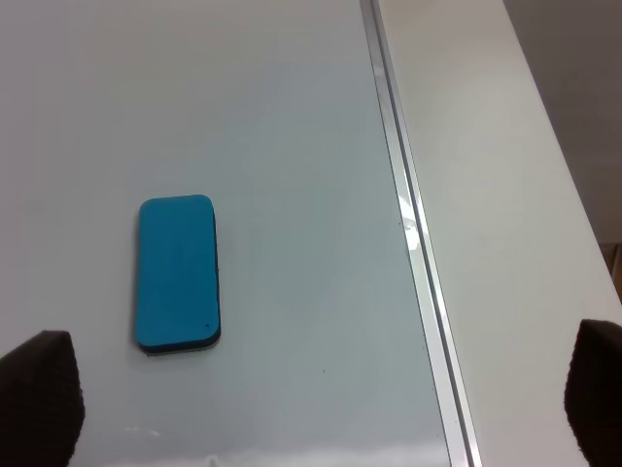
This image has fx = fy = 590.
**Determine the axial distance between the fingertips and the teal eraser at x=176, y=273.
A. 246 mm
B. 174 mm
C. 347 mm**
A

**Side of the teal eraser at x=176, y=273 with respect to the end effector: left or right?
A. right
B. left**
B

